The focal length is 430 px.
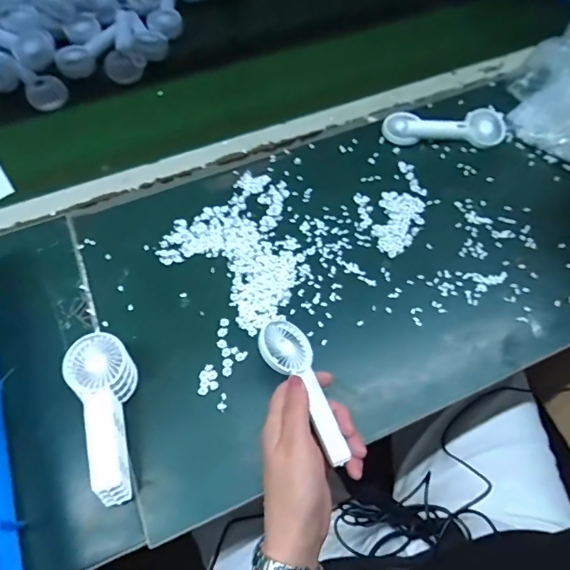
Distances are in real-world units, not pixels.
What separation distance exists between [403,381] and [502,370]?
10.9 centimetres

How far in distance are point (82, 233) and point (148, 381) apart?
227 mm

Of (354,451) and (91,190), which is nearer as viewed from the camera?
(354,451)

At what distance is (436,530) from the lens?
0.43 m

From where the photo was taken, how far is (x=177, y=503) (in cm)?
40.3

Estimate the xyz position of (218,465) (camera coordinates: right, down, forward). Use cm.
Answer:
(-6.5, 17.7, 42.3)

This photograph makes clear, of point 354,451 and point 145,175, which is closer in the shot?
point 354,451

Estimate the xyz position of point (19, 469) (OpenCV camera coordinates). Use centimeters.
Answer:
(-26.1, 18.1, 42.4)

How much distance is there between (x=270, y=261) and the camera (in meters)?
0.52

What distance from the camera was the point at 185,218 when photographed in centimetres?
56.0

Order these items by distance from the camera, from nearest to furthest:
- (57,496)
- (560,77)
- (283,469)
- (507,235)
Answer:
1. (283,469)
2. (57,496)
3. (507,235)
4. (560,77)

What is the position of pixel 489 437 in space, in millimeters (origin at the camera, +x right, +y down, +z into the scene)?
(259, 193, 546)

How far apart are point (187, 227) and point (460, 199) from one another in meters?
0.36

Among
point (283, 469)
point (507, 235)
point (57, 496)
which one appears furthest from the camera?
point (507, 235)

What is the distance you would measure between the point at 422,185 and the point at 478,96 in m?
0.23

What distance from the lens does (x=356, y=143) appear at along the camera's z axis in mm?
631

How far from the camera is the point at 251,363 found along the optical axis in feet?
1.51

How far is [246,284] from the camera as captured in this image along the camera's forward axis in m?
0.51

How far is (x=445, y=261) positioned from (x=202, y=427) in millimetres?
340

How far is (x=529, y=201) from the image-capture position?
57.8cm

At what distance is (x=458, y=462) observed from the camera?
20.18 inches

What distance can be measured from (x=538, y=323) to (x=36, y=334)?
0.56 m

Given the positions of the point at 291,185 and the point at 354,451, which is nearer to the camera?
the point at 354,451
